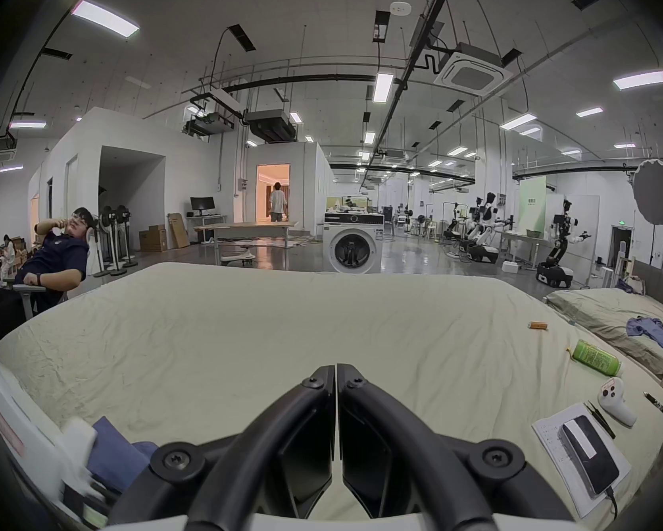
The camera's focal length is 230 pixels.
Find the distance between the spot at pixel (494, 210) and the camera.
3.94 metres.
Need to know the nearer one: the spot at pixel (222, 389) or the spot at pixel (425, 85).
The spot at pixel (222, 389).
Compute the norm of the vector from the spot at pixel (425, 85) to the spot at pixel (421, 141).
2.89 metres.
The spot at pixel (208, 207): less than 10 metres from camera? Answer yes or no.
Yes.
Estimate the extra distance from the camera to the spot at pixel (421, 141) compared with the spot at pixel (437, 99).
2.03 metres.
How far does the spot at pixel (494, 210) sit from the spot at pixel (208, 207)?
7.16 metres.
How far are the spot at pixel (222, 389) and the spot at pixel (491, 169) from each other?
8.00 metres.
